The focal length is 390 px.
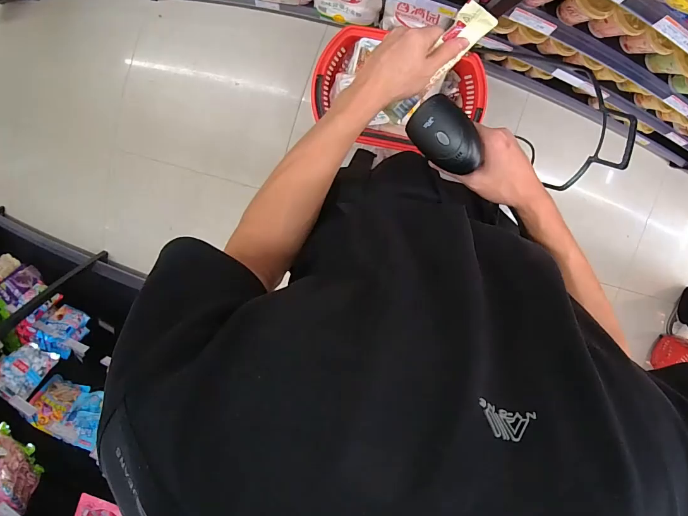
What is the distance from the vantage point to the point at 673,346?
1.363 m

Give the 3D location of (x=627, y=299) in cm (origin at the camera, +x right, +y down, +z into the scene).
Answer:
(130.7, 21.4, 146.0)

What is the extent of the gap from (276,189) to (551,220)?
11.72 inches

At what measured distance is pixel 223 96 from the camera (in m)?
1.227

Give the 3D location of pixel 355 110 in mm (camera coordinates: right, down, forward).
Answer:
(7, -153, 386)

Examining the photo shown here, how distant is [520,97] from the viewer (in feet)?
3.908

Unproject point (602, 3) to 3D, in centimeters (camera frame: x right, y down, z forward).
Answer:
(40.8, -44.2, 44.3)

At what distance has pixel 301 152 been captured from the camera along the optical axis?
397 mm

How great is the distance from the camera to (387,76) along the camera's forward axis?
0.371 m

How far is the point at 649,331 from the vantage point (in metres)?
1.492

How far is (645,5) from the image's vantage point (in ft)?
1.094

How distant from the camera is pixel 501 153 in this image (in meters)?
0.380

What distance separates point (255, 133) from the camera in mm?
1379
